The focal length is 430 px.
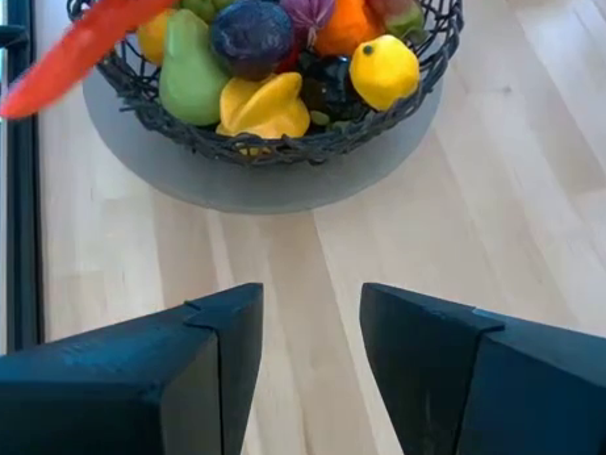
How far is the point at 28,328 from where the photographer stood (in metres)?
0.34

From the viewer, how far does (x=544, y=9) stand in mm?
509

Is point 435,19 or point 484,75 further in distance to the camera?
point 484,75

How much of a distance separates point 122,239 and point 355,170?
228 millimetres

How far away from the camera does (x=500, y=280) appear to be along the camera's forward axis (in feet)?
1.26

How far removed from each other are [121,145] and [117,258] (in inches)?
4.72

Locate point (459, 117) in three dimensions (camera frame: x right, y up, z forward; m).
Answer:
(0.159, 0.113, 0.447)

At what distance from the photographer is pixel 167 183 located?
0.40m

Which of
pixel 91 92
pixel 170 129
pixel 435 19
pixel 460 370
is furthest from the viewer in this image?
pixel 91 92

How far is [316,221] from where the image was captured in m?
0.40

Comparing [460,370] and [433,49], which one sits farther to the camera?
[433,49]

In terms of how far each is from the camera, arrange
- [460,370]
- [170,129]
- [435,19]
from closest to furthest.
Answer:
[460,370], [170,129], [435,19]

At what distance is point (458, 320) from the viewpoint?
2.73 inches

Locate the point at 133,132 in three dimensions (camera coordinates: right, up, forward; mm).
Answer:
(-173, 97, 422)

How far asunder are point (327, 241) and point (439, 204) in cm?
11.3

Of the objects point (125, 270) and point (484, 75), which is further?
point (484, 75)

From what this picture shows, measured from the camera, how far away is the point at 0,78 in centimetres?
44.0

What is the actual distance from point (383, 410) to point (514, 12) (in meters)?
0.47

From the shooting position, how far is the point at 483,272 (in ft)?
1.26

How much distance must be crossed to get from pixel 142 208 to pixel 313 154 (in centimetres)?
17.4

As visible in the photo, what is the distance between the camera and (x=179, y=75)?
345mm

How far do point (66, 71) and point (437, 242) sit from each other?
320 millimetres

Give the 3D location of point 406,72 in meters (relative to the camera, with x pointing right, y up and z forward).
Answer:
(0.077, 0.116, 0.324)
